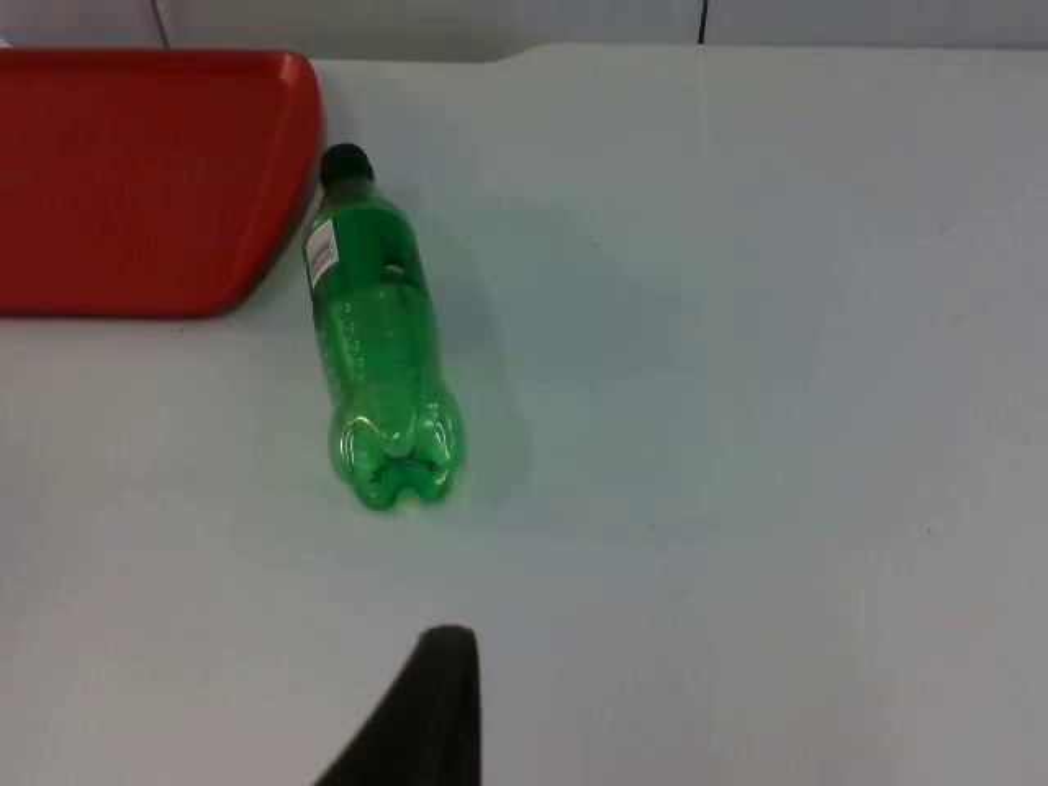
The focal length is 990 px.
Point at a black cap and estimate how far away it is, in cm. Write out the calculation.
Location: (344, 159)
Edges: (320, 167), (367, 160)
Size in pixels = √((367 − 320)² + (167 − 160)²) = 48 px
Actual size ≈ 2.7 cm
Depth = focal length × actual size / size in pixels = 990 × 2.7 / 48 = 55.7 cm
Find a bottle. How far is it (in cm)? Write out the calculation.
Location: (395, 438)
Edges: (317, 332), (432, 317)
Size in pixels = √((432 − 317)² + (332 − 317)²) = 116 px
Actual size ≈ 5.7 cm
Depth = focal length × actual size / size in pixels = 990 × 5.7 / 116 = 48.6 cm
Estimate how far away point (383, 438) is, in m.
0.447
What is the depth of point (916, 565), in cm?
45.2
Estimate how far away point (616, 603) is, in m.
0.442
